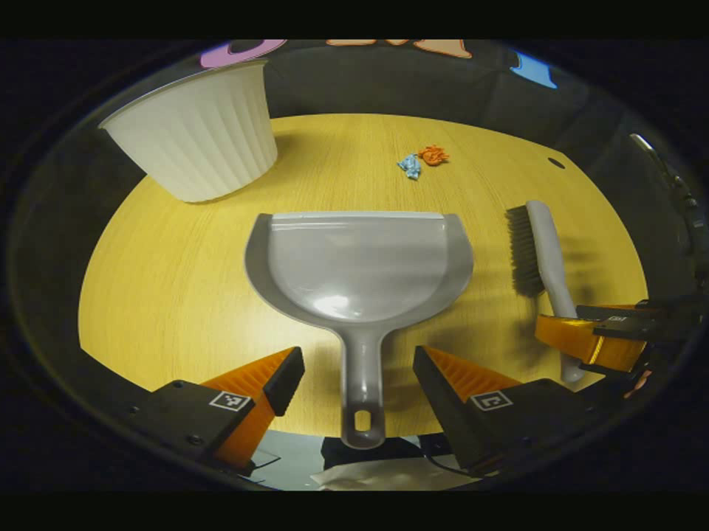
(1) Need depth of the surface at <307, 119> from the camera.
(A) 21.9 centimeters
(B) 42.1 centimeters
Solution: B
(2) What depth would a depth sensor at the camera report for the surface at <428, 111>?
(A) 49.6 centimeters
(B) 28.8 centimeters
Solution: A
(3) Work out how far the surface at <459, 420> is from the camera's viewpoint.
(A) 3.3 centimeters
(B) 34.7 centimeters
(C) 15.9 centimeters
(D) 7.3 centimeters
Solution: D
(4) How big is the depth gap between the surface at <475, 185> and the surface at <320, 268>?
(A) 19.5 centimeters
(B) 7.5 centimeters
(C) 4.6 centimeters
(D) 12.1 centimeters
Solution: B
